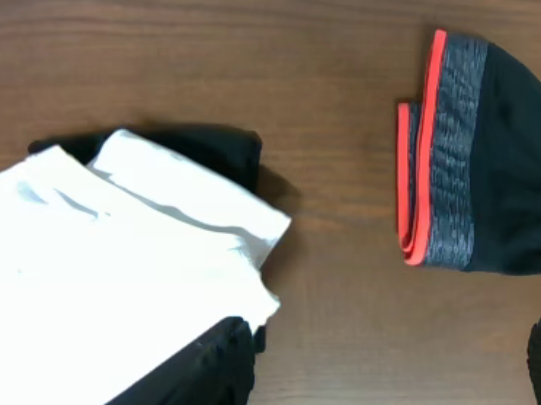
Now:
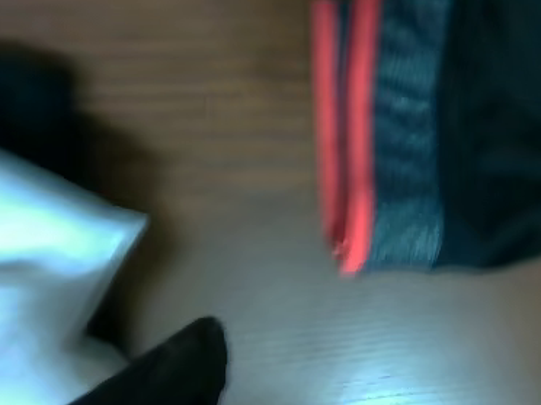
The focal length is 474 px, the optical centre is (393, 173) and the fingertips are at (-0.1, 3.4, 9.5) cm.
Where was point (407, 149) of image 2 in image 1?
[453, 187]
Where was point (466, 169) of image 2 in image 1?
[491, 204]
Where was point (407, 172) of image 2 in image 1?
[453, 199]
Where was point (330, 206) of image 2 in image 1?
[404, 223]
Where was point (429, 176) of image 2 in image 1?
[467, 203]
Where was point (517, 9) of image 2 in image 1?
[521, 110]
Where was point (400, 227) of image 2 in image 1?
[448, 229]
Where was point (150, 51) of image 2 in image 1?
[299, 132]
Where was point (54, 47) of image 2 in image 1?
[246, 127]
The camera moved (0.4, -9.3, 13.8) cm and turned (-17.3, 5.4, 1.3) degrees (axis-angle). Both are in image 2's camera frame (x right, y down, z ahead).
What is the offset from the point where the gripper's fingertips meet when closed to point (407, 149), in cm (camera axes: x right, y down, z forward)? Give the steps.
Match in image 1: (453, 187)
Lens distortion: small
With the camera's turn undone = (453, 187) rotated by (17.3, -5.4, -1.3) degrees = (408, 40)
Disparity in y = 40 - 149 = -109 px
Pixels from centre = 40 - 173 = -133 px
Depth = (focal length * move down - pixels from centre * move ahead) / disparity = (474 * (-9.3) - (-133) * 13.8) / (-109) = (-4408.2 - (-1835.4)) / (-109) = -2572.8 / (-109) = 23.6 cm
Right of the camera = (x - centre x) * depth / focal length = (407 - 393) * 23.6 / 474 = 0.7 cm
Down from the camera = (y - centre y) * depth / focal length = (149 - 173) * 23.6 / 474 = -1.2 cm
From the fingertips = (right, down, depth) - fingertips = (0.7, -1.2, 23.6) - (-0.1, 3.4, 9.5) = (0.8, -4.6, 14.1) cm
Between the fingers? no
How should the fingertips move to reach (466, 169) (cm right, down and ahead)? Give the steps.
Match in image 1: (491, 204)
Lens distortion: small
With the camera's turn undone = (491, 204) rotated by (17.3, -5.4, -1.3) degrees = (446, 57)
Disparity in y = 57 - 169 = -112 px
Pixels from centre = 57 - 173 = -116 px
Depth = (focal length * move down - pixels from centre * move ahead) / disparity = (474 * (-9.3) - (-116) * 13.8) / (-112) = (-4408.2 - (-1600.8)) / (-112) = -2807.4 / (-112) = 25.1 cm
Right of the camera = (x - centre x) * depth / focal length = (466 - 393) * 25.1 / 474 = 3.9 cm
Down from the camera = (y - centre y) * depth / focal length = (169 - 173) * 25.1 / 474 = -0.2 cm
From the fingertips = (right, down, depth) - fingertips = (3.9, -0.2, 25.1) - (-0.1, 3.4, 9.5) = (4.0, -3.6, 15.6) cm
Between the fingers? no
